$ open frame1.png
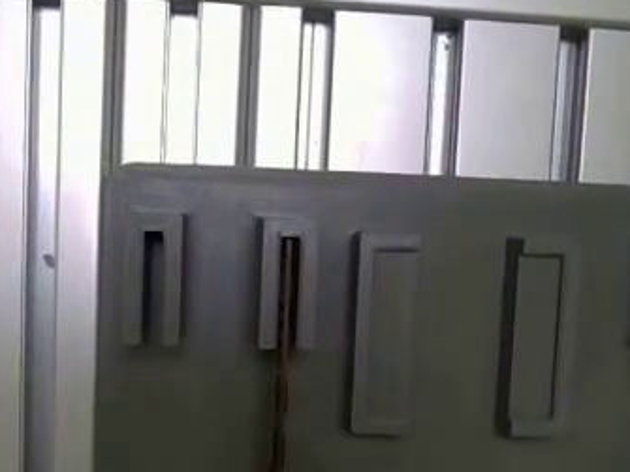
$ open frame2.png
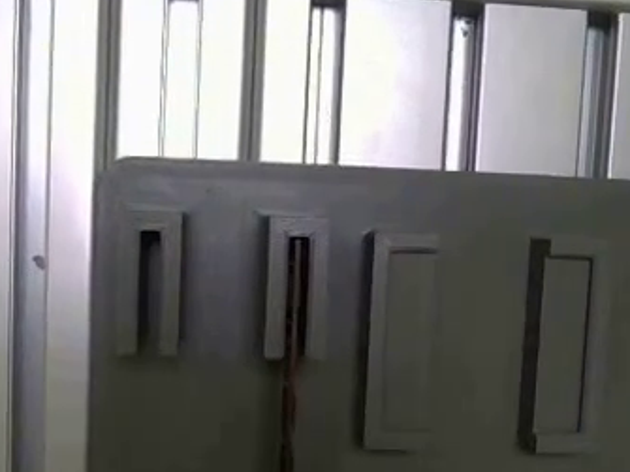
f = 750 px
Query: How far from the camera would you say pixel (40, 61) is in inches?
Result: 7.9
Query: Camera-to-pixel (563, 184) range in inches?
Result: 8.3
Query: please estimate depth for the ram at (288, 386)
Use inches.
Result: 7.7
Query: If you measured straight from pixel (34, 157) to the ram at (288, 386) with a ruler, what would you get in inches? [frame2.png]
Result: 3.7
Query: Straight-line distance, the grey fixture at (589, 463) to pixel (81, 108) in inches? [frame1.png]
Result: 7.4
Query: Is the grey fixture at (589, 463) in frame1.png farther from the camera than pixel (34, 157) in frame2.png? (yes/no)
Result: Yes.
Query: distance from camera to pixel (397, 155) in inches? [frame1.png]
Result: 9.0
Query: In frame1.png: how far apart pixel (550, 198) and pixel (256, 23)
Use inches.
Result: 4.0
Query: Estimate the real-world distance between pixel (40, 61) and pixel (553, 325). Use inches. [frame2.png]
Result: 6.2
